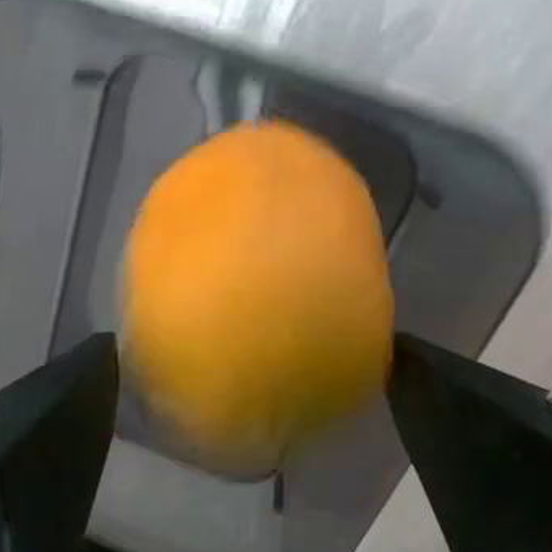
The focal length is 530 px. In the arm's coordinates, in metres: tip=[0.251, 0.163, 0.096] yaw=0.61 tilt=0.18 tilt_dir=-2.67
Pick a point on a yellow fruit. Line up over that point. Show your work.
Yellow fruit: at (259, 306)
Where the gripper would land: (253, 365)
Offset right in the picture ≈ 0.002 m
Offset up in the picture ≈ 0.020 m
Picture right, in the arm's axes = (cos(yaw), sin(yaw)) = (cos(0.61), sin(0.61)) = (0.820, 0.573)
Picture up, in the arm's axes = (-sin(yaw), cos(yaw)) = (-0.573, 0.820)
Move = offset right × picture right + offset up × picture up = 0.002 × (0.820, 0.573) + 0.020 × (-0.573, 0.820) = (-0.010, 0.018) m
Goal = tip + move = (0.251, 0.163) + (-0.010, 0.018) = (0.241, 0.181) m
Length of the move = √((-0.010)² + 0.018²) = 0.021 m
Lined up before the move (within 0.02 m)? 0.021 ≥ 0.02, so no
